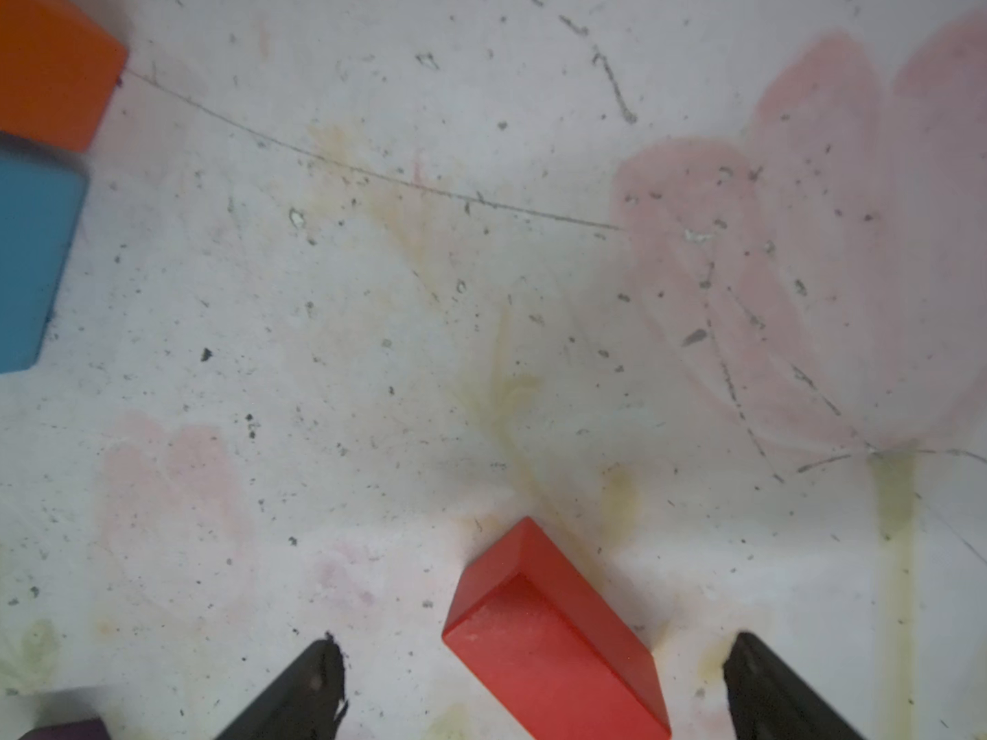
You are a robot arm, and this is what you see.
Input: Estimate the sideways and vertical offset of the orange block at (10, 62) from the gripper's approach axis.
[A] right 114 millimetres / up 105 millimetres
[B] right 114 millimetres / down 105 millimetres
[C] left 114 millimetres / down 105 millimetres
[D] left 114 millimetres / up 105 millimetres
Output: D
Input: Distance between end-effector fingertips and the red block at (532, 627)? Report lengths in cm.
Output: 1.8 centimetres
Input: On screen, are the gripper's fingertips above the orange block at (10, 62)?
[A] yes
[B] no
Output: B
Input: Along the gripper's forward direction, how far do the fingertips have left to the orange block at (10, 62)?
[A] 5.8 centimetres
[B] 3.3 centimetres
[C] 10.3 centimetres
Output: A
